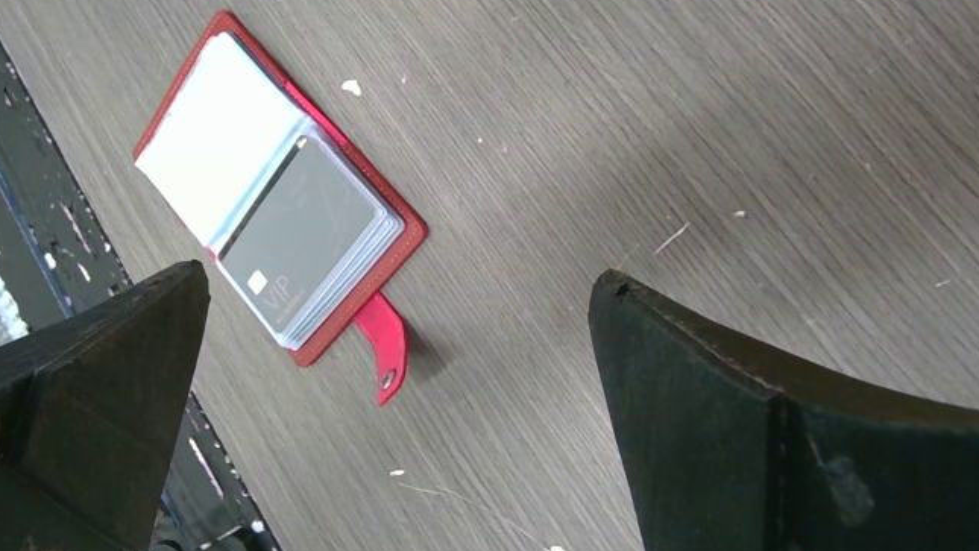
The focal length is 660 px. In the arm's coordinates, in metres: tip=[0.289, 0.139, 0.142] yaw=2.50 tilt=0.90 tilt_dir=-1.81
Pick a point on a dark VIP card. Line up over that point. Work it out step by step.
Dark VIP card: at (305, 222)
Going straight down, the gripper lands at: (542, 227)
Offset right in the image ≈ -0.110 m
Offset up in the image ≈ -0.002 m
Image right, in the arm's axes = (cos(yaw), sin(yaw)) = (cos(2.50), sin(2.50)) = (-0.801, 0.598)
Image up, in the arm's axes = (-sin(yaw), cos(yaw)) = (-0.598, -0.801)
Move = offset right × image right + offset up × image up = -0.110 × (-0.801, 0.598) + (-0.002) × (-0.598, -0.801) = (0.089, -0.064) m
Target = tip + move = (0.289, 0.139) + (0.089, -0.064) = (0.378, 0.075) m
Length of the move = √(0.089² + (-0.064)²) = 0.110 m
Lined up to begin with (within 0.02 m)? 0.110 ≥ 0.02, so no
